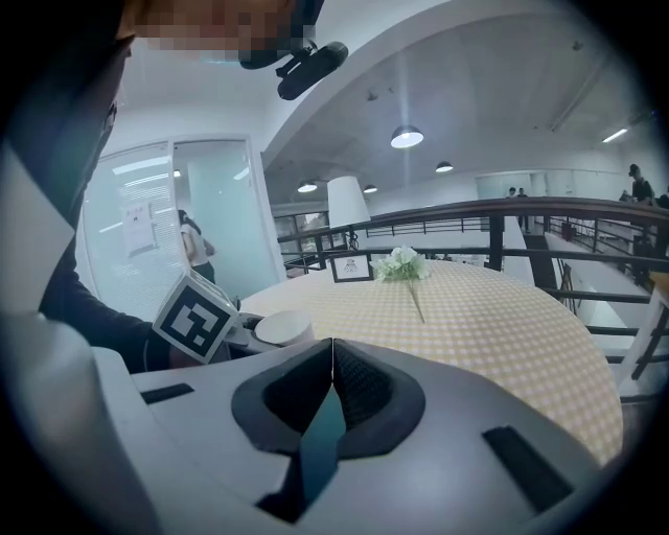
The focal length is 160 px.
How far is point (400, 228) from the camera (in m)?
5.668
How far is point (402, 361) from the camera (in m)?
0.073
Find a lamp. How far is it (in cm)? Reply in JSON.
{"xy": [347, 207], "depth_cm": 52.7}
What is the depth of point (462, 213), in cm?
59.4
